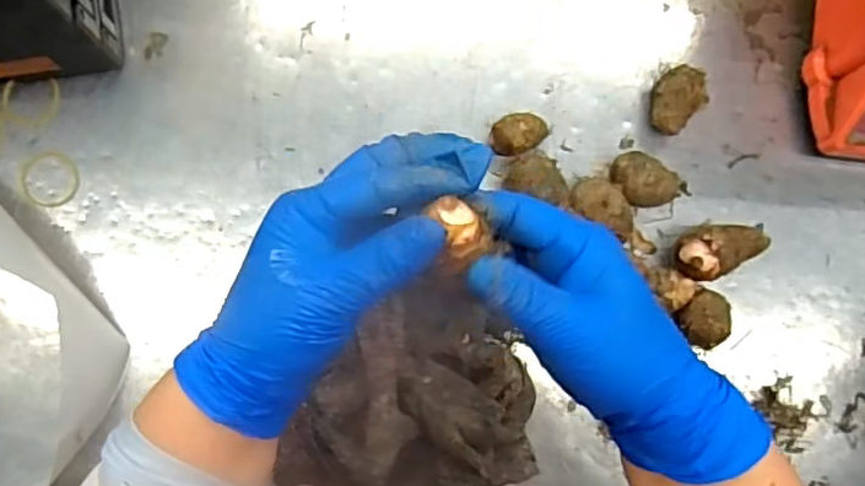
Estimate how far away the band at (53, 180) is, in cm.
53.4
